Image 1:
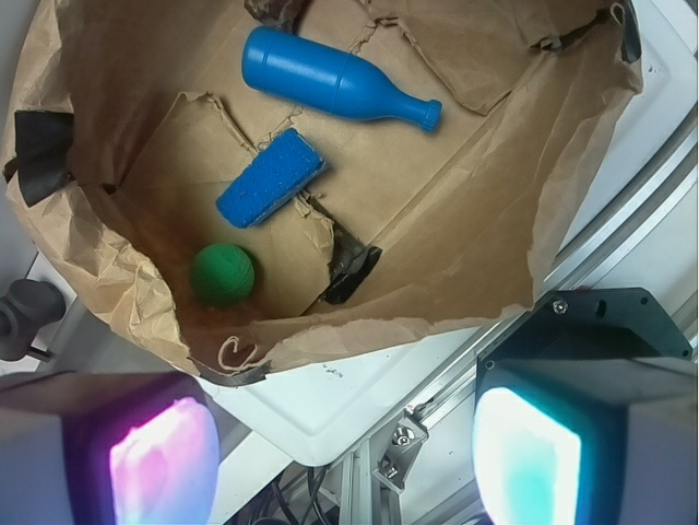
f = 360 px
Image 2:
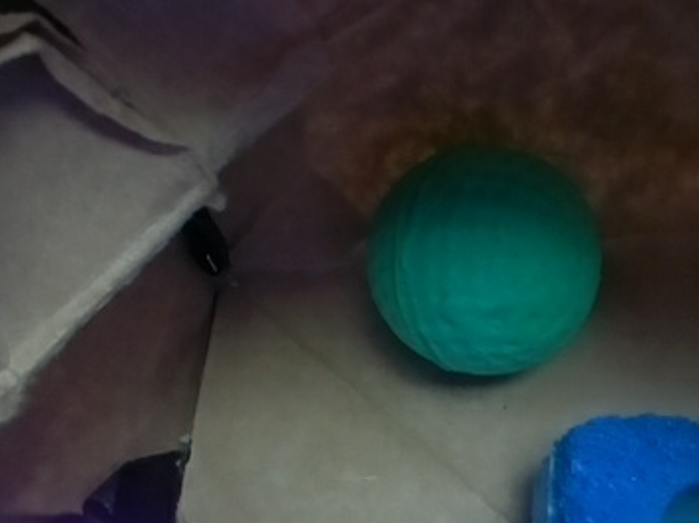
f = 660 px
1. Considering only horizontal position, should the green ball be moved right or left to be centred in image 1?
right
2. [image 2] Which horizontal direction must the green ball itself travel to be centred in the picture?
left
